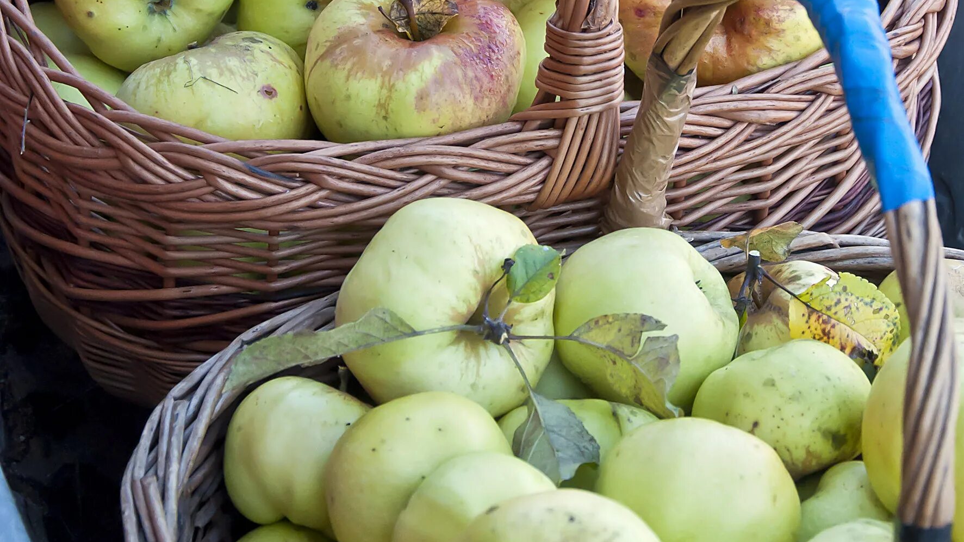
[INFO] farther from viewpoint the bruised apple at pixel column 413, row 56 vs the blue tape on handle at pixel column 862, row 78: bruised apple
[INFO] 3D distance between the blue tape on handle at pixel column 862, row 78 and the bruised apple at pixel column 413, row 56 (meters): 0.251
